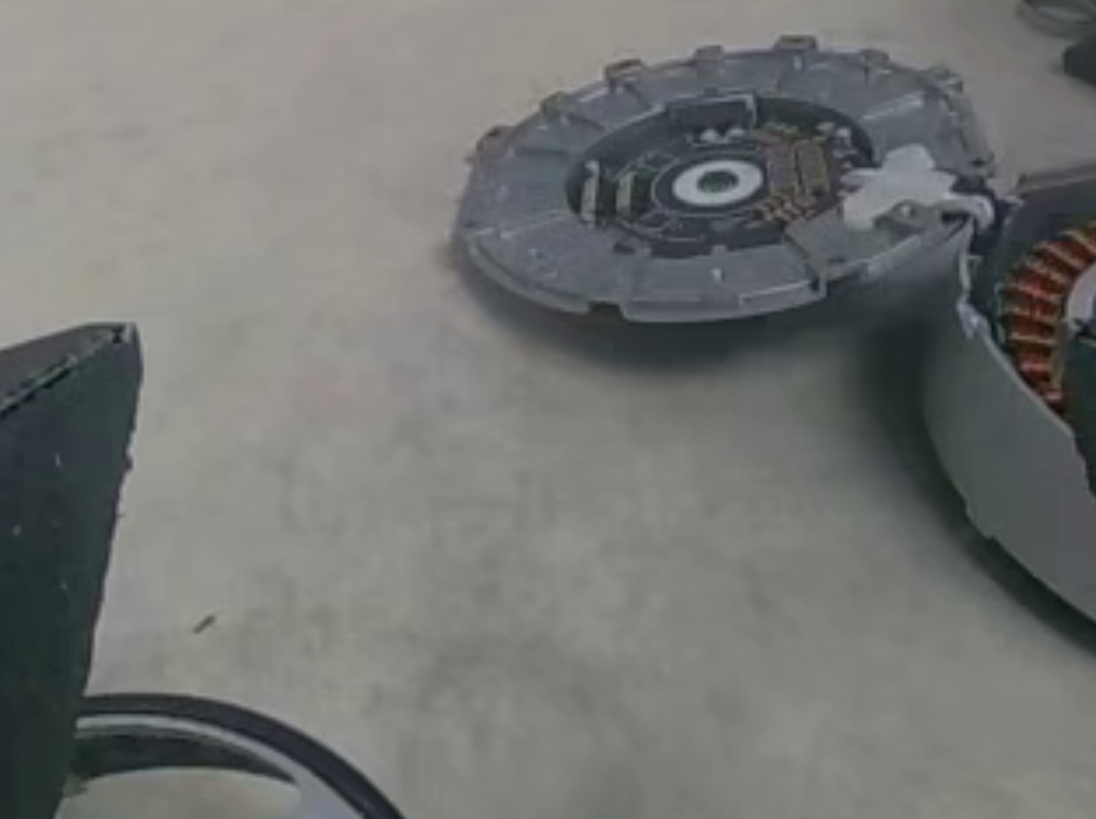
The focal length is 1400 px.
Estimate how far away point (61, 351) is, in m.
0.091
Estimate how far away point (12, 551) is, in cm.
7.6
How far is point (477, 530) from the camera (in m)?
0.177
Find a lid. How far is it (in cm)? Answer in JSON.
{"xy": [712, 187], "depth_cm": 22.2}
